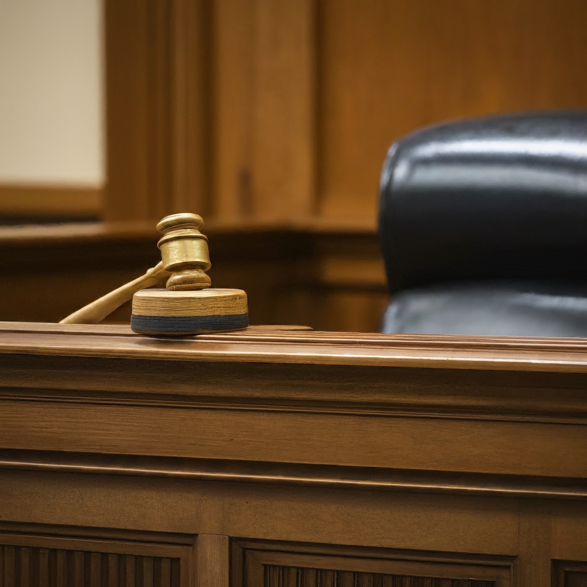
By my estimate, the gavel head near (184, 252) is 107.2 centimetres from the camera.
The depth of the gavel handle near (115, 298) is 113.2 centimetres.
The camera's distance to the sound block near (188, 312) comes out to 101.1 centimetres.
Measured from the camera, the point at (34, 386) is 99.9 centimetres away.
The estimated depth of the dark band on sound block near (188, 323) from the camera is 100.9 centimetres.
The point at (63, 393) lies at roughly 99.9 centimetres from the camera.
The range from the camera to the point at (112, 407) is 99.3 centimetres.
